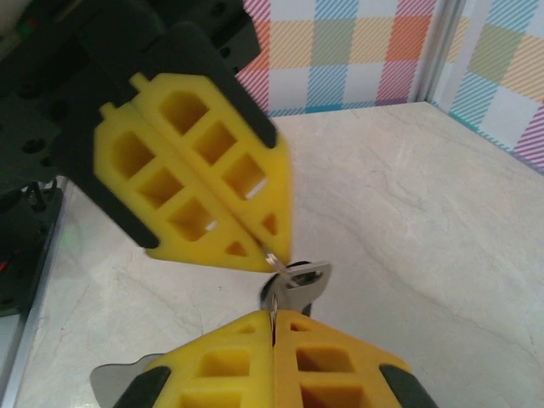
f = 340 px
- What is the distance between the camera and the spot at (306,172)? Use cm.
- About 51.8 cm from the camera.
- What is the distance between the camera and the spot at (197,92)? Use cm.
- About 8.5 cm from the camera.
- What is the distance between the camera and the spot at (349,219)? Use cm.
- About 43.8 cm from the camera.
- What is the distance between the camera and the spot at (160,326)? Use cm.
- About 31.6 cm from the camera.
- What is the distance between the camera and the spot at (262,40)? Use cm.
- About 62.5 cm from the camera.
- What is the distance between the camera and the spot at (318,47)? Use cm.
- About 66.3 cm from the camera.
